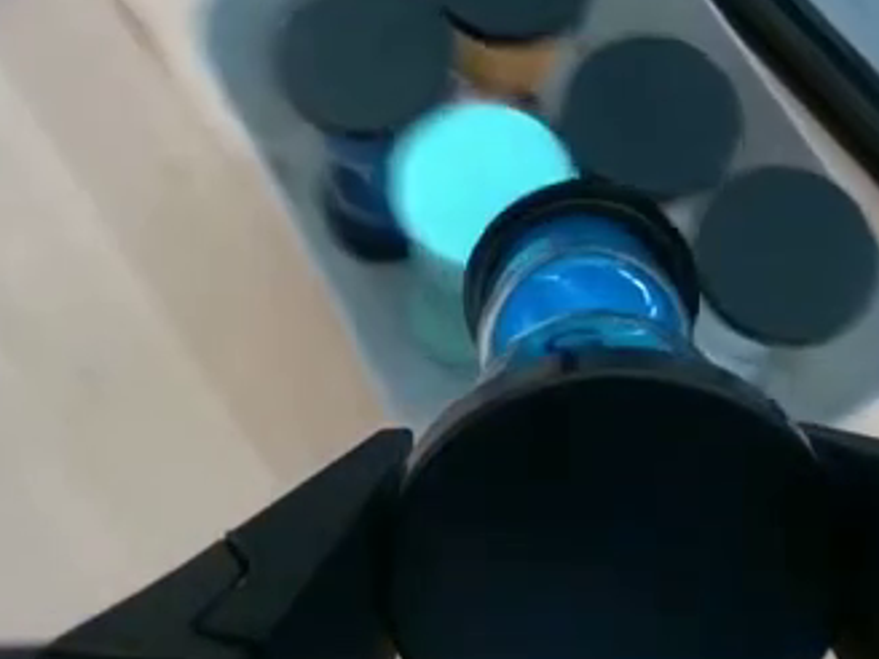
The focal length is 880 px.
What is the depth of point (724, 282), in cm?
20.7
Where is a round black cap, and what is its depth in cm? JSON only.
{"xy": [786, 247], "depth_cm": 20.9}
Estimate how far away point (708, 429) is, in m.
0.08
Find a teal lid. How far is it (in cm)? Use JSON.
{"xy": [478, 154], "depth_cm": 21.6}
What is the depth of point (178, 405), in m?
0.29
